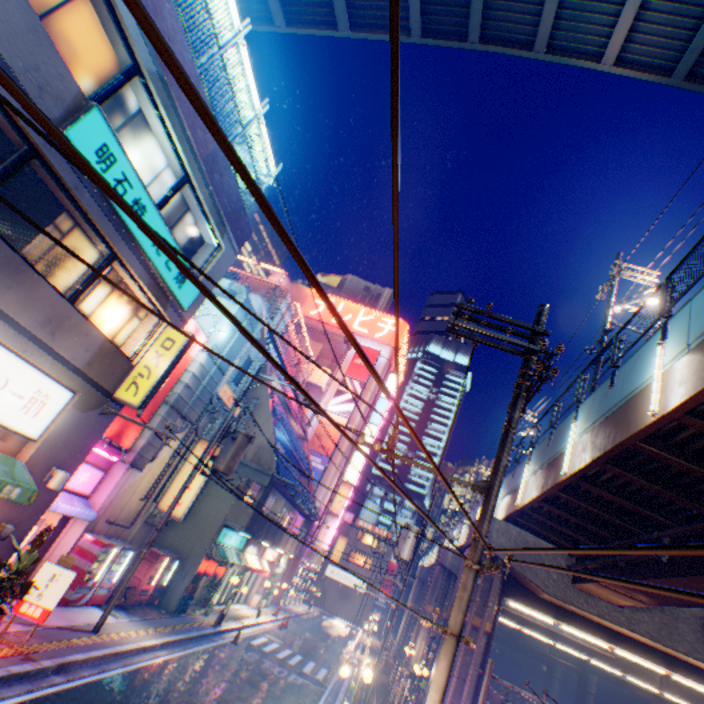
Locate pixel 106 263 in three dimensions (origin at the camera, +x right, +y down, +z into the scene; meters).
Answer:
(-5.71, -2.05, 10.38)

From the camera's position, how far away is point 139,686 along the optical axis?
11608 mm

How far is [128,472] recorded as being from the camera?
1642cm

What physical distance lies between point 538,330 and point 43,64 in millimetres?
9860

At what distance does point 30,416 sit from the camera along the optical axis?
32.5ft

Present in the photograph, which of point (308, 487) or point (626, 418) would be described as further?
point (308, 487)

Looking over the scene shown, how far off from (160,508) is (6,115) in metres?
15.1

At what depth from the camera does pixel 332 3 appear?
19.3 metres

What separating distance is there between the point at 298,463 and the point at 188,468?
17205mm

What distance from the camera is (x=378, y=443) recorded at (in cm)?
676

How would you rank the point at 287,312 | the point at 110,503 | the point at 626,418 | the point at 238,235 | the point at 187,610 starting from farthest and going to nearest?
1. the point at 287,312
2. the point at 187,610
3. the point at 110,503
4. the point at 238,235
5. the point at 626,418

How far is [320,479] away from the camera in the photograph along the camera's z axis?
43.4 metres

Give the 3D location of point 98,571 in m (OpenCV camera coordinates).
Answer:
(-8.81, 7.70, 15.39)

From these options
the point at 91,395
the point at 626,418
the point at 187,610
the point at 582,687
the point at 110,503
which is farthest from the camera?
the point at 582,687

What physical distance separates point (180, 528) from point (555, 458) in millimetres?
17805

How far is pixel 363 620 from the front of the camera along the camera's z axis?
5845 centimetres

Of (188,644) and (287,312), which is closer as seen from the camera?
(188,644)

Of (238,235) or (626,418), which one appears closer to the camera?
(626,418)

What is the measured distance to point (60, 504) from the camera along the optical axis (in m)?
13.7

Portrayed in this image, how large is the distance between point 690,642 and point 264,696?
17.0 metres

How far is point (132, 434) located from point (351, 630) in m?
44.5

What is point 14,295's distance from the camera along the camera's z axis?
28.2ft

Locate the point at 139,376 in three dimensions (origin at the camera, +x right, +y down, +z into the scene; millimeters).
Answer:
(-5802, 702, 12120)
